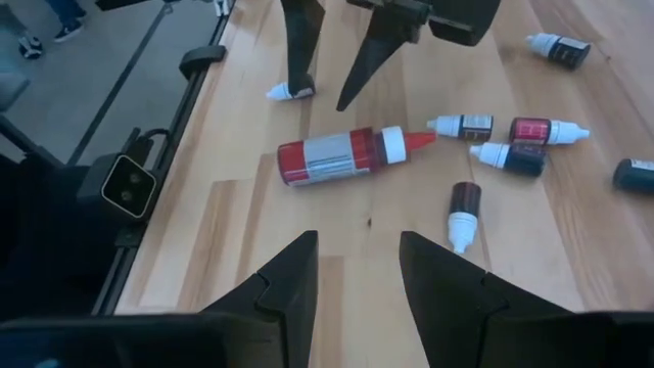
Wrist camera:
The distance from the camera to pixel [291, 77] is 10 in.
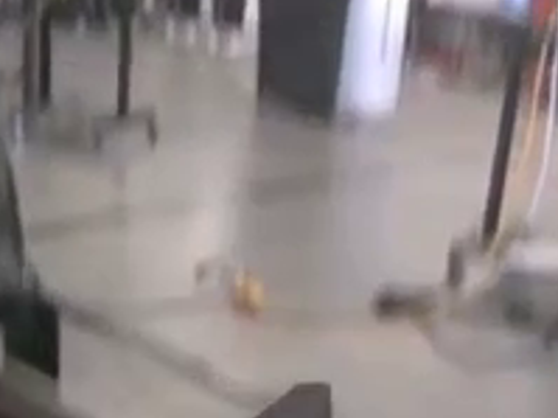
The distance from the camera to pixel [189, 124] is 205 in.
